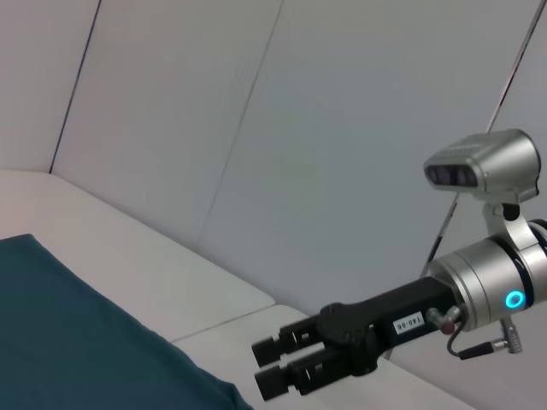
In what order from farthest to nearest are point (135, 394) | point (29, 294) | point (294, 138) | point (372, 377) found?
point (294, 138), point (372, 377), point (29, 294), point (135, 394)

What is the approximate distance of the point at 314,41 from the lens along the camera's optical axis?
86.1 cm

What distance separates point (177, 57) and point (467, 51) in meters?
0.511

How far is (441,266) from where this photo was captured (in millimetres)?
441

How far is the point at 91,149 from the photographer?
107.3 centimetres

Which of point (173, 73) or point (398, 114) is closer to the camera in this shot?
point (398, 114)

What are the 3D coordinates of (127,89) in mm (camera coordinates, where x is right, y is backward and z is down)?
(-275, -1030, -235)

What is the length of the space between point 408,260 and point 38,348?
1.735 ft

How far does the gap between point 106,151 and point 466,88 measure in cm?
68.5

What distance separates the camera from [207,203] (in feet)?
3.162

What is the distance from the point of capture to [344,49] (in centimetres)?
83.7

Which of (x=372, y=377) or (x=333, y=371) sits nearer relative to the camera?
(x=333, y=371)

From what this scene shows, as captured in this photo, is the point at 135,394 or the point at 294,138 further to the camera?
the point at 294,138

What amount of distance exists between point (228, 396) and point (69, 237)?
1.382ft

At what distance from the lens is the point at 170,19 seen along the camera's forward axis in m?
0.981

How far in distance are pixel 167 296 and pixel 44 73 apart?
551 millimetres

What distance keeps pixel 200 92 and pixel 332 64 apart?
0.258m

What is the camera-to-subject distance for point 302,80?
872mm

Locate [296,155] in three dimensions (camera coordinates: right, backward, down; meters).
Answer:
(0.048, -0.880, -0.091)

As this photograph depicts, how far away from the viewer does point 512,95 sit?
2.392 feet

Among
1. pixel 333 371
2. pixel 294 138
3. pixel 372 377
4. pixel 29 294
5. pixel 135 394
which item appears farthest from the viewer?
pixel 294 138

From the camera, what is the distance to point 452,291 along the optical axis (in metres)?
0.426

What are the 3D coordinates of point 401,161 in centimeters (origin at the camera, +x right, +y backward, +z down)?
(20.4, -80.0, -7.3)
